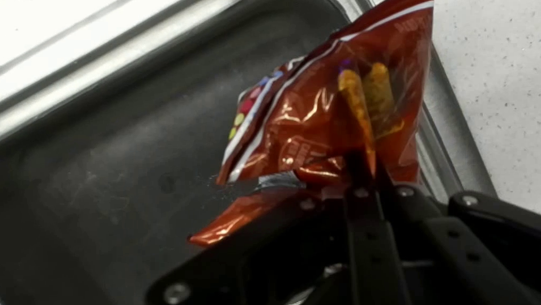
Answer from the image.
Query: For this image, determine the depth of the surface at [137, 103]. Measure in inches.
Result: About 16.5 in.
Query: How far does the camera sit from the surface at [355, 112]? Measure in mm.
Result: The depth is 135 mm.
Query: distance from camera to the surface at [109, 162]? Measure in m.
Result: Close to 0.438 m.
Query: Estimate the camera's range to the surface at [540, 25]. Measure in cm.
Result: Roughly 30.2 cm.
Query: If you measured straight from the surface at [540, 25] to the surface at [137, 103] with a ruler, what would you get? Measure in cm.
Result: approx 38.3 cm
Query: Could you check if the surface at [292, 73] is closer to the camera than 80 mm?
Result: Nope
